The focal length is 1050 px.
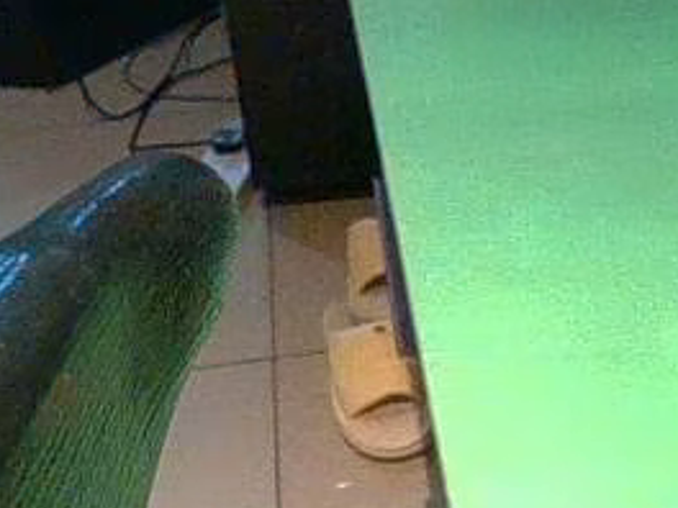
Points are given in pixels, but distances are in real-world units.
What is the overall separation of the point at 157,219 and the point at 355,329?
1.068m

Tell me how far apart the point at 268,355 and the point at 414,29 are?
2.144 feet

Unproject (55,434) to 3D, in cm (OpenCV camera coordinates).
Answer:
(-1.8, 1.2, 7.3)

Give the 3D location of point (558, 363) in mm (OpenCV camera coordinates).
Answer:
(84, 42, 399)

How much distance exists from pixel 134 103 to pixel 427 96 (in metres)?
1.133

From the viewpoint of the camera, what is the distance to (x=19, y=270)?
8.0 cm

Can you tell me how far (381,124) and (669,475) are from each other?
0.792ft

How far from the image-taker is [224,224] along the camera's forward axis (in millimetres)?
104

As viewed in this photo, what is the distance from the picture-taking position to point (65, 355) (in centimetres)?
7.5

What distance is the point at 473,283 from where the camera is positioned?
436 mm

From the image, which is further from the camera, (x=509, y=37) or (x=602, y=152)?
(x=509, y=37)

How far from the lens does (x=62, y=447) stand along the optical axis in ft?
0.246

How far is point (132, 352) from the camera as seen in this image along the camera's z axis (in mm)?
86

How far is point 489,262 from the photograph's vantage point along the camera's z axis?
0.445 meters

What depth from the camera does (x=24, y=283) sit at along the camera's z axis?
7.8cm

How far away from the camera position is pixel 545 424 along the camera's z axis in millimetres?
379

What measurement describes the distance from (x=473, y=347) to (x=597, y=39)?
0.869 ft

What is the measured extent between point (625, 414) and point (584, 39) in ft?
0.940

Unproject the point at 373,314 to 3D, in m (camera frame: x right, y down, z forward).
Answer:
(0.043, 0.067, 1.201)
